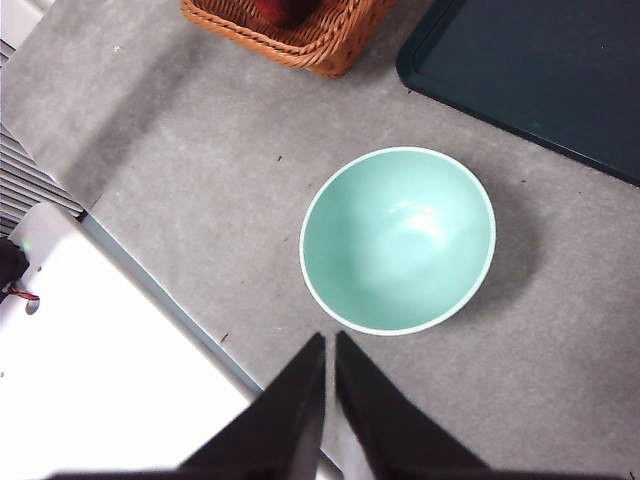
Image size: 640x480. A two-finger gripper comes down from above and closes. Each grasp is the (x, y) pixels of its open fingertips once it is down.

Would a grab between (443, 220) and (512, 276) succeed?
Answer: No

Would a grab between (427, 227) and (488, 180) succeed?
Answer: Yes

